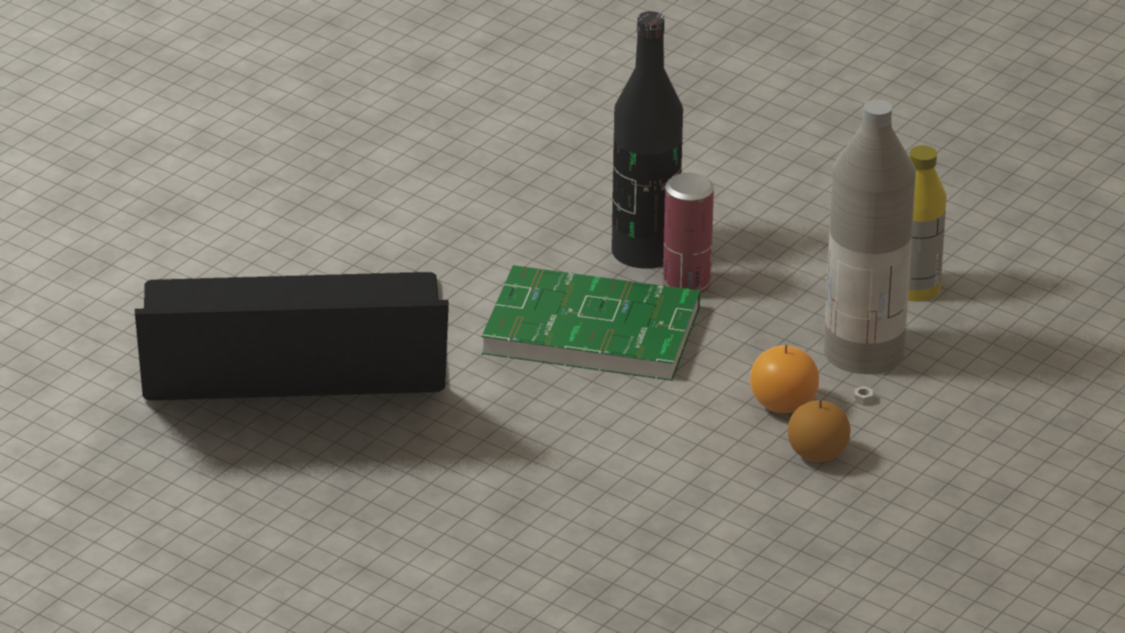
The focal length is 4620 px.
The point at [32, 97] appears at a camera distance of 5.44 meters.
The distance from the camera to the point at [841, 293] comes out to 4.94 meters.
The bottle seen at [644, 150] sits 5.06 meters from the camera.
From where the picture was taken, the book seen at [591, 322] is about 5.02 meters away.
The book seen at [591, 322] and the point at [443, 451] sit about 0.26 meters from each other.
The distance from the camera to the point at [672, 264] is 5.08 meters.
